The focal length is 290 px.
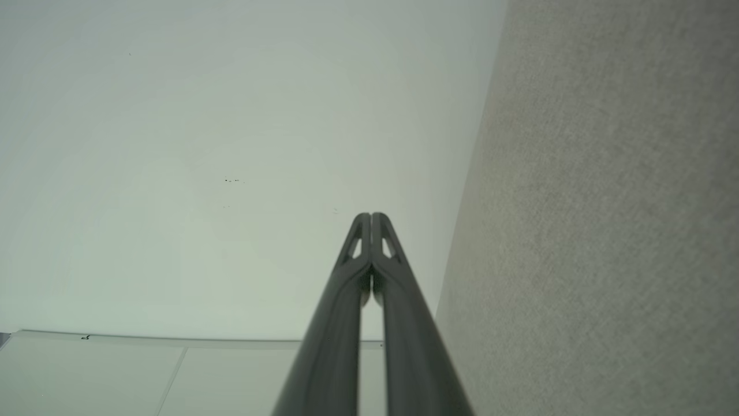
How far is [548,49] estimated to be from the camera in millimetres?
212

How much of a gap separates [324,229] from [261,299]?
29.9 centimetres

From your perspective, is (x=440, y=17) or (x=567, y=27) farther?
(x=440, y=17)

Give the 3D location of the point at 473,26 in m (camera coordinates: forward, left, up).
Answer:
(0.492, -0.188, 0.316)

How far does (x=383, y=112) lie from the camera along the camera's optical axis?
0.544 m

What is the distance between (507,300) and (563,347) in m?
0.080

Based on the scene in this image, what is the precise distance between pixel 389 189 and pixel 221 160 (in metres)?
0.357

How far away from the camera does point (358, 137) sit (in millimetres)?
565

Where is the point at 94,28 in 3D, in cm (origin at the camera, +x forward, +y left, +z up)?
(46.5, 48.0, 30.9)

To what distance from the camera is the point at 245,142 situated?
0.565m

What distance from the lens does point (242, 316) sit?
81.0 cm

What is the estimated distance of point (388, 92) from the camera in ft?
1.731

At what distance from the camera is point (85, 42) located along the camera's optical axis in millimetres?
473

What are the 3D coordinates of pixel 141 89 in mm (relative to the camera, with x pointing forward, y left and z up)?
(512, 423, 216)

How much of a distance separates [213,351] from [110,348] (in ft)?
0.960

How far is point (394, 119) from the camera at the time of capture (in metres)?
0.550

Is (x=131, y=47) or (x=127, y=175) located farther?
(x=127, y=175)

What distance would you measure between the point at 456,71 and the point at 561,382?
1.627 ft

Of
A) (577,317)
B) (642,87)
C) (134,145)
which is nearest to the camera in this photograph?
(642,87)

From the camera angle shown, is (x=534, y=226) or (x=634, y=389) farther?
(x=534, y=226)

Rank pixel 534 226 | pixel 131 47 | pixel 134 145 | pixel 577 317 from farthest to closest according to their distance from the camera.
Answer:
pixel 134 145
pixel 131 47
pixel 534 226
pixel 577 317

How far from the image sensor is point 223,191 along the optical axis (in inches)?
24.30

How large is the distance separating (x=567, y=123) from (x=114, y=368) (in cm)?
111.7
